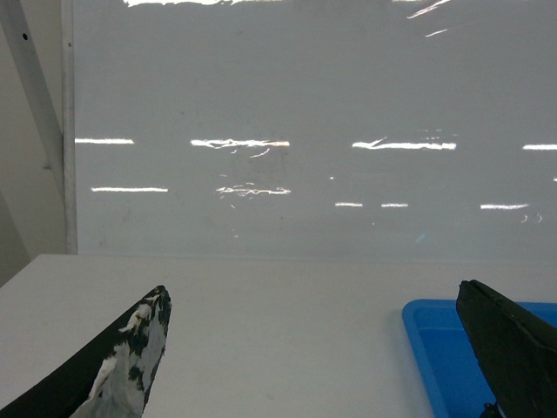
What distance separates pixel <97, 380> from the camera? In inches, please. Roughly 2.6 in from the viewpoint.
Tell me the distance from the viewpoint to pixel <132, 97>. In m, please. Estimated at 0.568 m.
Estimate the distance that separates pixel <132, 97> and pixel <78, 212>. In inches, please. roughly 8.5 in
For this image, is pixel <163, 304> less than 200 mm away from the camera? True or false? True
